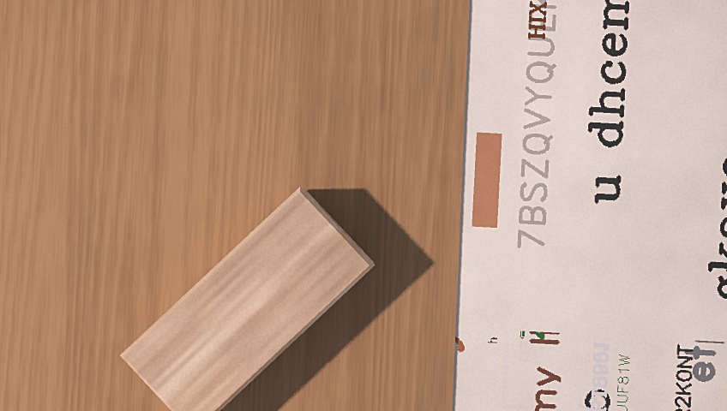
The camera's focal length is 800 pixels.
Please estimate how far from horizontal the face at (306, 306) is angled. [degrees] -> 0°
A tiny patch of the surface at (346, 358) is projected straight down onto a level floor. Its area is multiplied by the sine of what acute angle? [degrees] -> 90°
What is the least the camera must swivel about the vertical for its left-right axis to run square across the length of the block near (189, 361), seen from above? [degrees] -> 46°
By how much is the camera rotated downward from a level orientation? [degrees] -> 89°
